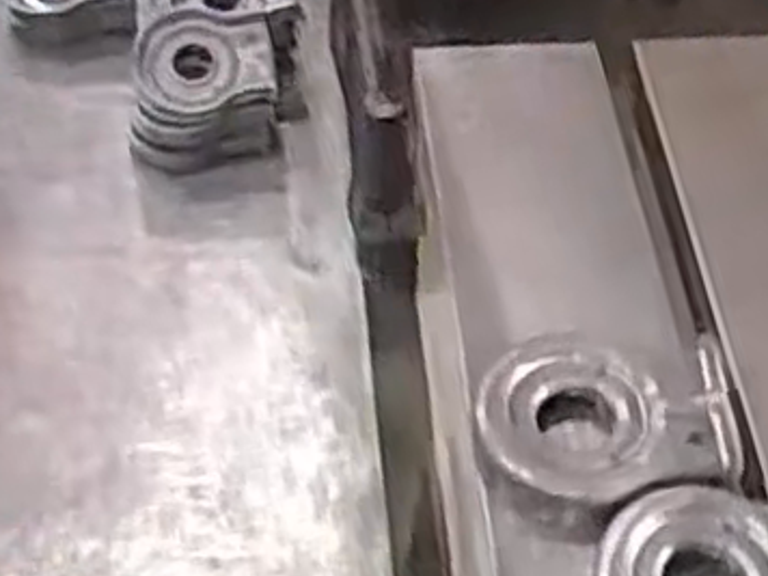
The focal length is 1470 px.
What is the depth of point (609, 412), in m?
0.698
